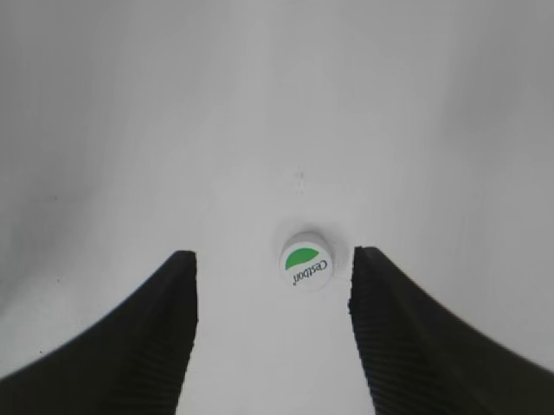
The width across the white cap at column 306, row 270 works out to 3cm.
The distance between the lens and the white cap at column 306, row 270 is 24cm.
